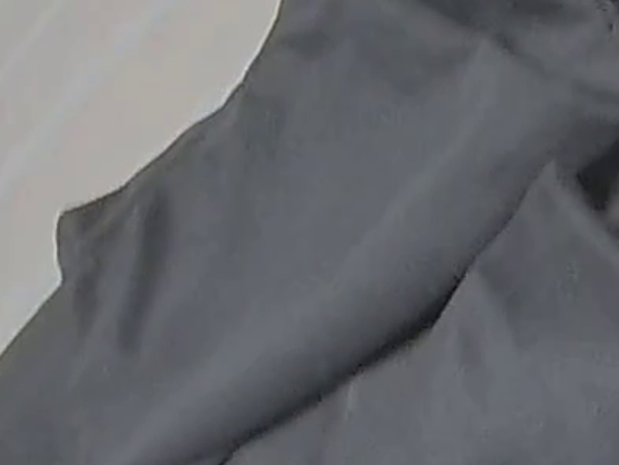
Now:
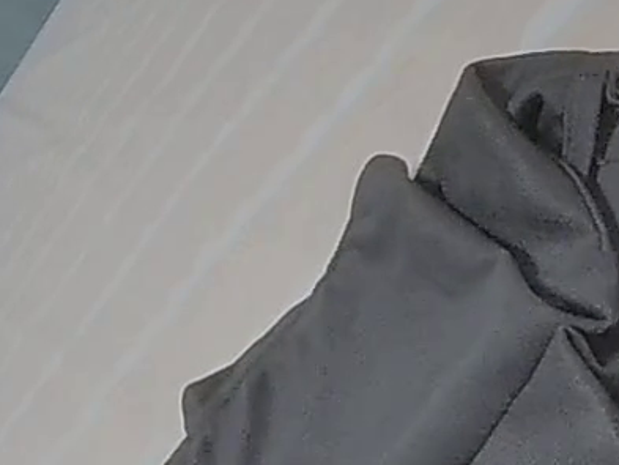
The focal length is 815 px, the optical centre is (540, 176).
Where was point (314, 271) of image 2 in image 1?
[229, 77]
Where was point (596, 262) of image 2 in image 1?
[609, 50]
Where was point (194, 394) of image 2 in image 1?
[72, 223]
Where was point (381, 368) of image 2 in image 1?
[313, 192]
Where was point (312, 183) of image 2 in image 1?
out of view
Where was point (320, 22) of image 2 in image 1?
out of view
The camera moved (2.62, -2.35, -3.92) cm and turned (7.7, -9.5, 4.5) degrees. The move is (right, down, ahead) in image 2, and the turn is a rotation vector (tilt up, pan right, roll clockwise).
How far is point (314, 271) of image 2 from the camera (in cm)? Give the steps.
Match in image 1: (229, 77)
Lens distortion: too large to triangulate
Depth ≈ 30.9 cm
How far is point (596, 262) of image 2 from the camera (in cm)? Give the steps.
Match in image 1: (609, 50)
Lens distortion: small
Without the rotation = (609, 50) rotated by (-7.7, 9.5, -4.5) degrees = (741, 148)
Shift in x = 741 - 596 = 145 px
Pixels from centre = 741 - 540 = 201 px
Depth = (focal length * move right - pixels from centre * move ahead) / shift = (815 * 2.62 - 201 * (-3.92)) / 145 = (2135.3 - (-787.92)) / 145 = 2923.22 / 145 = 20.2 cm
